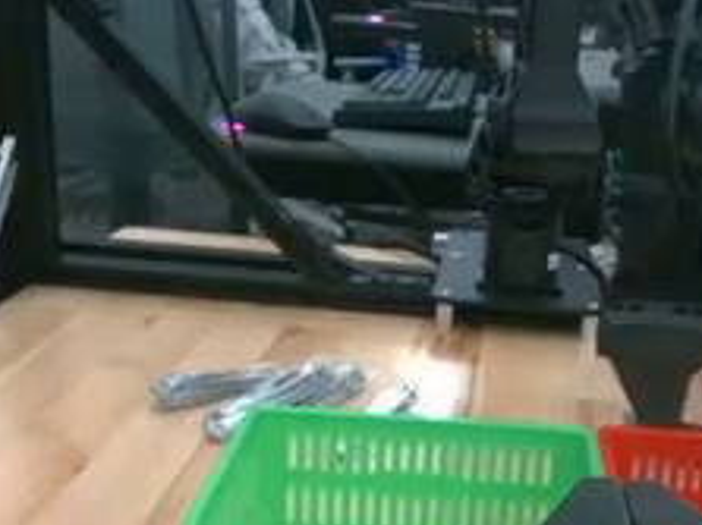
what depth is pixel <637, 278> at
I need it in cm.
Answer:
Approximately 51.2 centimetres.
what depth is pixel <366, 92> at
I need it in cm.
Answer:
Approximately 127.0 centimetres.
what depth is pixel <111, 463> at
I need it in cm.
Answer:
Approximately 52.7 centimetres.
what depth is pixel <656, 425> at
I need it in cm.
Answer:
Approximately 52.4 centimetres.
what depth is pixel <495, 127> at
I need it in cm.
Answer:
Approximately 71.0 centimetres.
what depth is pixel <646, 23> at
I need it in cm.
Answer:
Approximately 47.9 centimetres.
